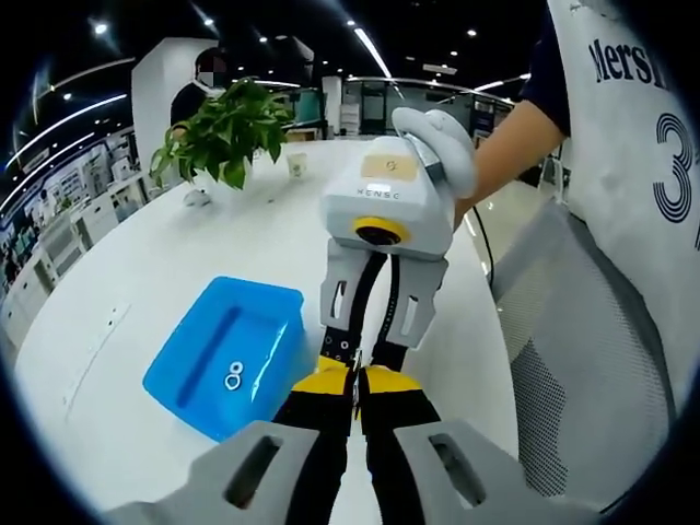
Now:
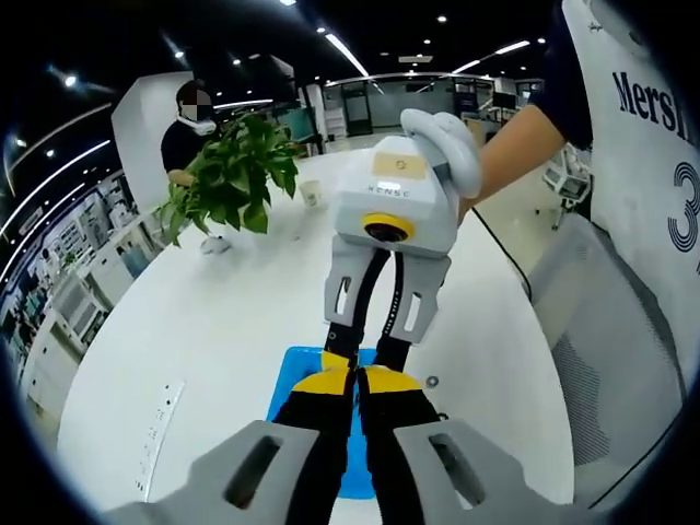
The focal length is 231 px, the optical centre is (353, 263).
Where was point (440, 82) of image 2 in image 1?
[460, 97]
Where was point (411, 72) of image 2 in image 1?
[434, 82]
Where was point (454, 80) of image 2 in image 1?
[474, 97]
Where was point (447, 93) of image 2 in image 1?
[466, 109]
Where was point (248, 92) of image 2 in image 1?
[270, 72]
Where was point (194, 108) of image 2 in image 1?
[210, 75]
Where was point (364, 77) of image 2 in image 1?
[387, 78]
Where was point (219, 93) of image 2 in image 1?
[240, 68]
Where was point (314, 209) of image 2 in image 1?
[297, 180]
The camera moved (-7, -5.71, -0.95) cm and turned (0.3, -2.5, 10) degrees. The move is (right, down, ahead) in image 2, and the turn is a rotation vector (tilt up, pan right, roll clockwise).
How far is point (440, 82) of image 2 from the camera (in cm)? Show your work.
Same point in image 1: (460, 97)
Lens distortion: too large to triangulate
Depth ≈ 412.7 cm
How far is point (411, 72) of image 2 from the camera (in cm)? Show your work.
Same point in image 1: (434, 82)
Lens distortion: too large to triangulate
Depth ≈ 414.5 cm
